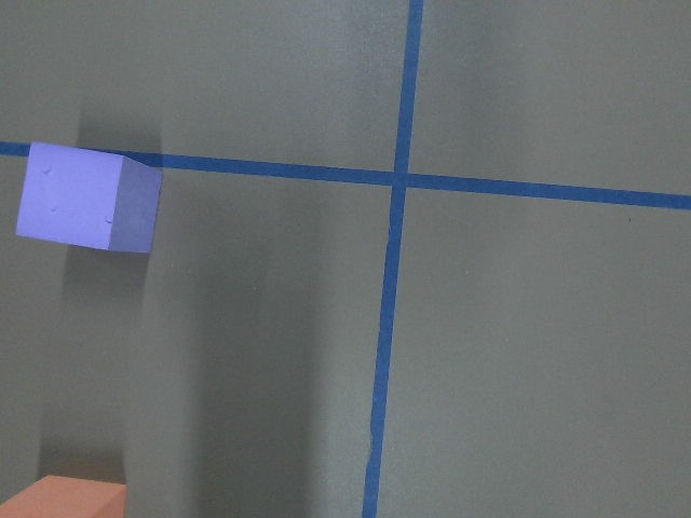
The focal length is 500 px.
The picture puts point (518, 400) at a depth of 0.350 m.
The actual distance between point (518, 400) and point (121, 189) is close to 0.301 m.
The distance from the camera to point (520, 466) comes out to 0.349 m.
